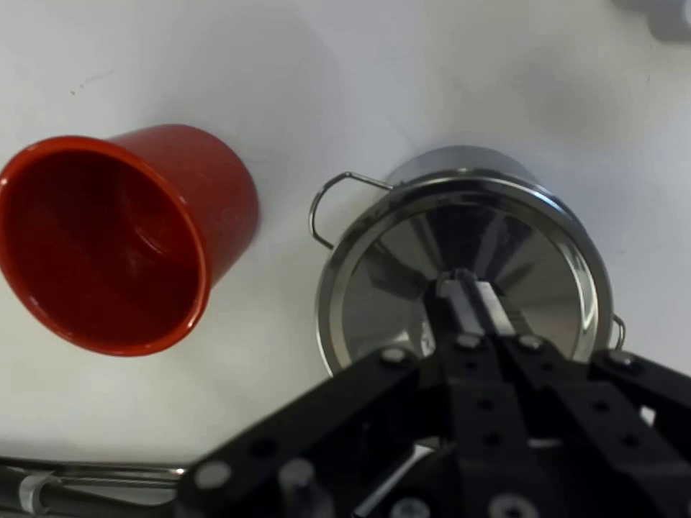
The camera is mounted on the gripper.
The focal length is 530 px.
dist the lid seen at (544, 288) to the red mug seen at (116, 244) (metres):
0.21
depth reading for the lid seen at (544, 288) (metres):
0.18
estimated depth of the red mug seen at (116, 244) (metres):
0.28
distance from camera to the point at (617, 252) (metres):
0.25
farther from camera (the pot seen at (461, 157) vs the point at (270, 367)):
point at (270, 367)
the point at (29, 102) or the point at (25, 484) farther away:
point at (25, 484)
